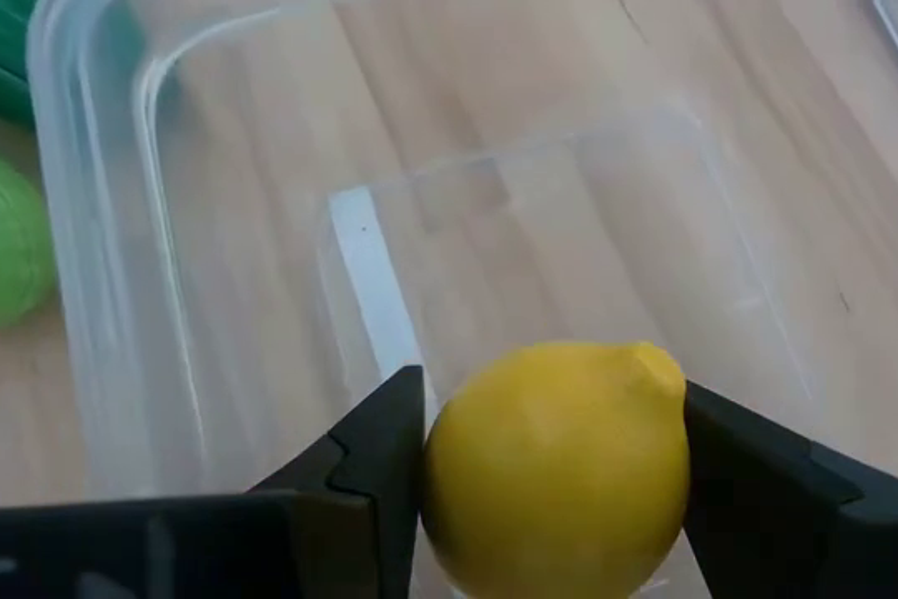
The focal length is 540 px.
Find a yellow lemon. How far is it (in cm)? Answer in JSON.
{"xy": [557, 451], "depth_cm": 7.9}
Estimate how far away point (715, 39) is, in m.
0.175
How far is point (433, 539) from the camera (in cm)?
8.9
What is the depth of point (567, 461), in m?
0.078
